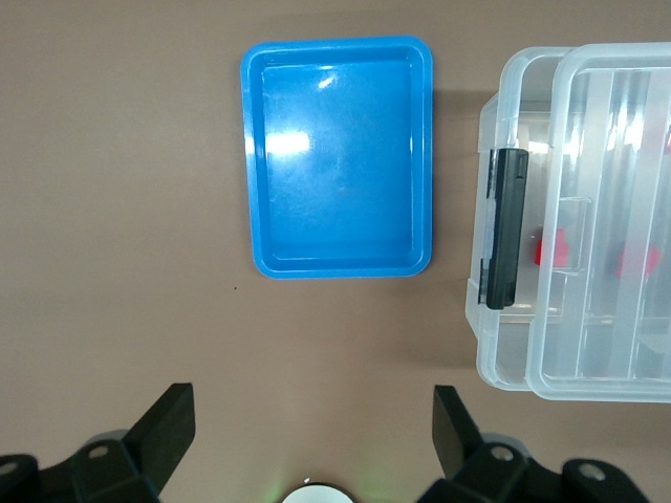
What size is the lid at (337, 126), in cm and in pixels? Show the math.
Real size ≈ 33.0 cm
Edge pixels: (336, 40), (341, 277)
Size in pixels = √((341 − 336)² + (277 − 40)²) = 237 px
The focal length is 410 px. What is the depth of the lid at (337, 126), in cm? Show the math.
Distance = focal length × real size / size in pixels = 410 × 33.0 / 237 = 57.1 cm
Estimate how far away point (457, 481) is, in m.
0.09
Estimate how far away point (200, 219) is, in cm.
62.6
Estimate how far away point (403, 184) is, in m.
0.61
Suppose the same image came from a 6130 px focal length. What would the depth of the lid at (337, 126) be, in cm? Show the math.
Distance = focal length × real size / size in pixels = 6130 × 33.0 / 237 = 853.5 cm
